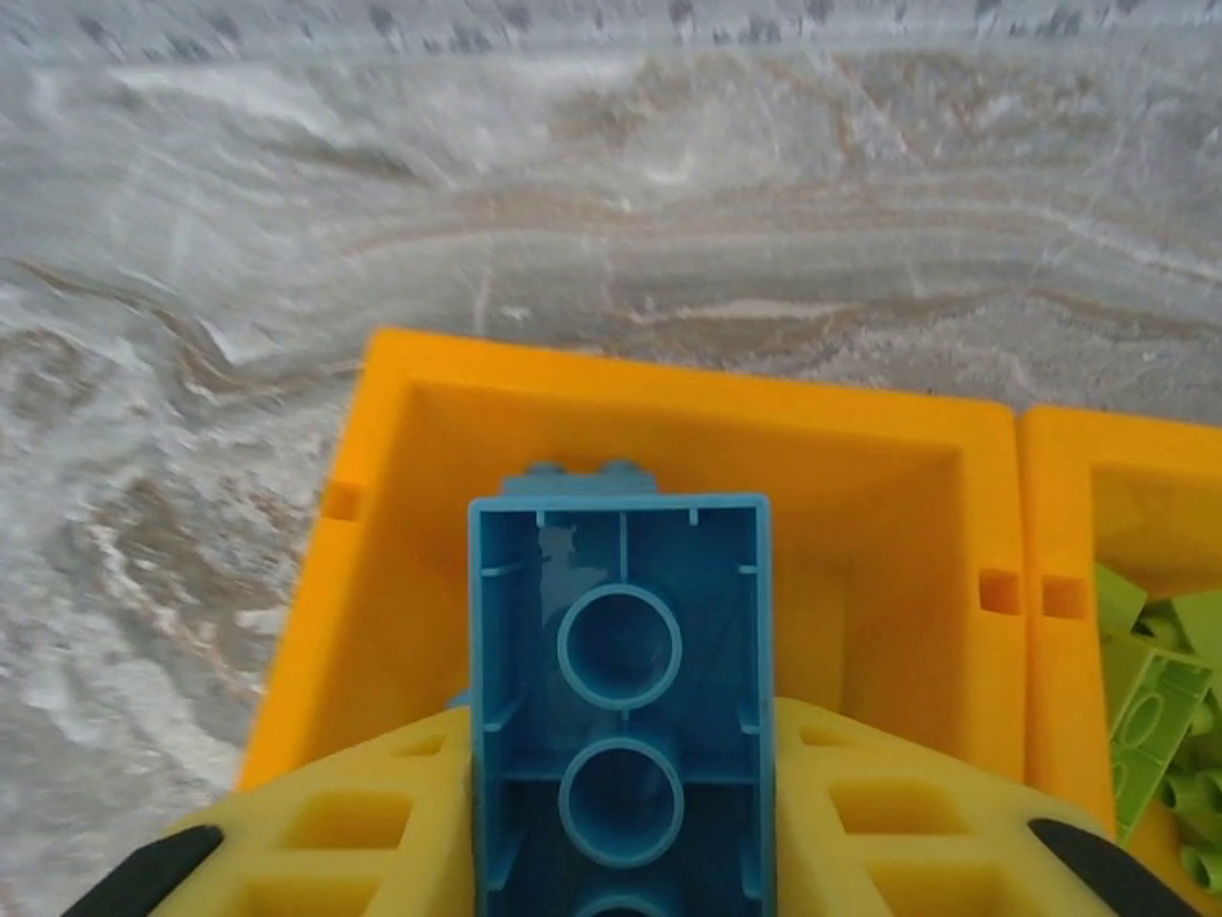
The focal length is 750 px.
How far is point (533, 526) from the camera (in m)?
0.085
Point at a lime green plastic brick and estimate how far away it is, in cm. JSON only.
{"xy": [1156, 686], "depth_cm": 15.6}
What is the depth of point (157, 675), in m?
0.198
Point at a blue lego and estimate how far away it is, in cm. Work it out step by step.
Pixel: (621, 597)
Endpoints: (472, 689), (772, 689)
Size in pixels = 772 - 472 = 300 px
Physical size ~ 3.0 cm
Depth = focal length * physical size / size in pixels = 750 * 3.0 / 300 = 7.5 cm
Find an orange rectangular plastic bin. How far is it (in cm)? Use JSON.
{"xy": [892, 488], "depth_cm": 14.5}
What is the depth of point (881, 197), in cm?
24.4
